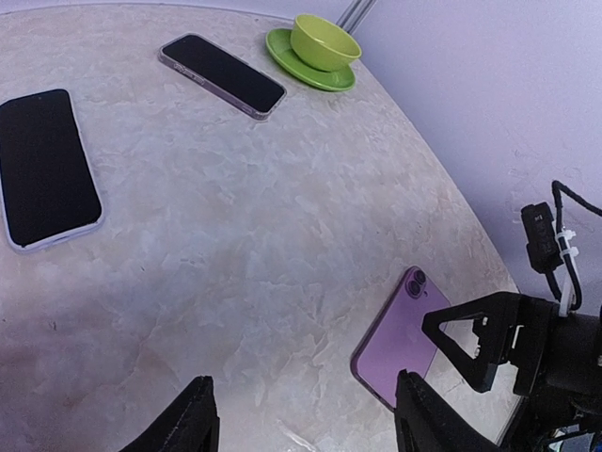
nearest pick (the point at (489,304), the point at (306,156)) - The point at (489,304)
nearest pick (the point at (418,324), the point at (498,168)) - The point at (418,324)
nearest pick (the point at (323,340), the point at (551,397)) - The point at (323,340)
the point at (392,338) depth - 10.8 in
